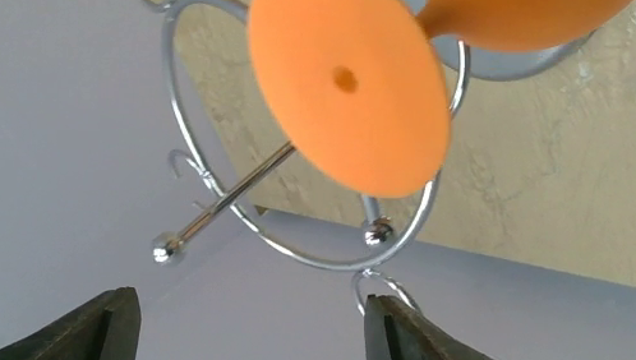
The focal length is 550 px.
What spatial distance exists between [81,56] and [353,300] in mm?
428

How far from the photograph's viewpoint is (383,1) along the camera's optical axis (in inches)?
5.14

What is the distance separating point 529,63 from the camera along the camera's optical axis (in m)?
0.394

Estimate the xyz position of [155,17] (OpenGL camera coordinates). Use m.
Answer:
(-0.208, 0.206, -0.698)

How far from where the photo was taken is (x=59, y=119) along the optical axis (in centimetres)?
63.2

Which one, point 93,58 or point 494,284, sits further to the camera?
point 93,58

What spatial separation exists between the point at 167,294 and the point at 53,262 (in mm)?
168

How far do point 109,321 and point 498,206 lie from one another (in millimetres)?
441

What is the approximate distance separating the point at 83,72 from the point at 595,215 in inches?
22.03

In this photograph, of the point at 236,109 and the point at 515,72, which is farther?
the point at 236,109

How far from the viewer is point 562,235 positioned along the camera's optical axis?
1.564 ft

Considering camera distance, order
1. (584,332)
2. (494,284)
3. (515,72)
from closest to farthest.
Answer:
(515,72) → (584,332) → (494,284)

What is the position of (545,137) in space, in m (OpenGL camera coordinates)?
(0.174, 0.032, -0.435)

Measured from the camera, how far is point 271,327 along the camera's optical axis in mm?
623

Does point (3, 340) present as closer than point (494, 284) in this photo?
No

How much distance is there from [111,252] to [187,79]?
9.82 inches

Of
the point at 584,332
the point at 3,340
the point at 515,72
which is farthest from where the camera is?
the point at 3,340

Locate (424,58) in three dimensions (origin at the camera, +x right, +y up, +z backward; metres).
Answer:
(0.025, 0.028, -0.133)

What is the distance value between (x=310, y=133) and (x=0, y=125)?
54.3cm

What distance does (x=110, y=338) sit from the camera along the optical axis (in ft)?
0.388

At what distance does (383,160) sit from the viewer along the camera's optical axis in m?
0.162

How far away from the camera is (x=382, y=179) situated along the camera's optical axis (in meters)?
0.167

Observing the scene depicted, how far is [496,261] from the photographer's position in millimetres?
577
